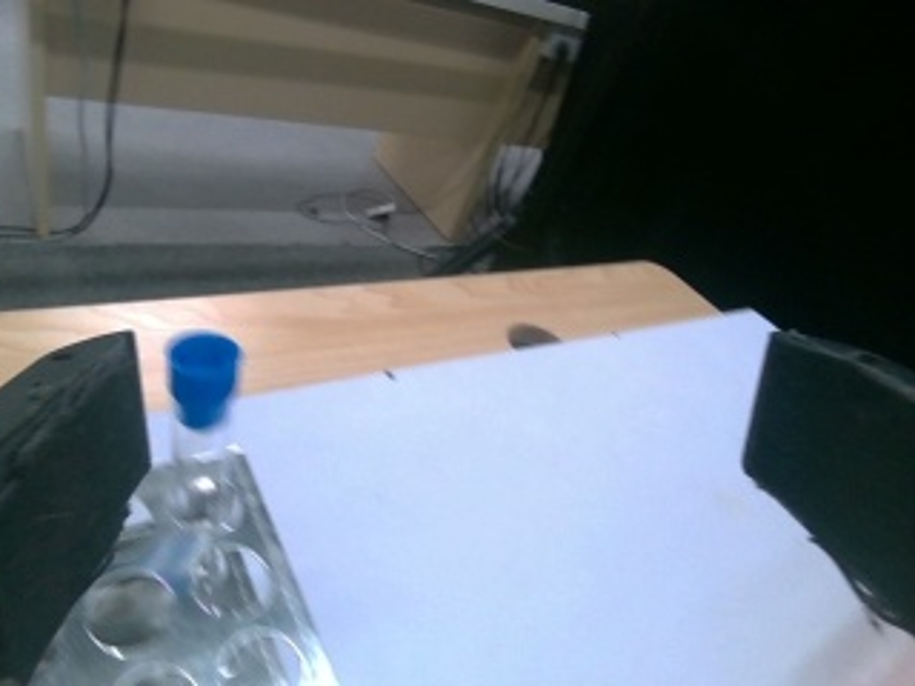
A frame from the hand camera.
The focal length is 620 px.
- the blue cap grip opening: 15 mm
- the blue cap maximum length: 22 mm
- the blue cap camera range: 143 mm
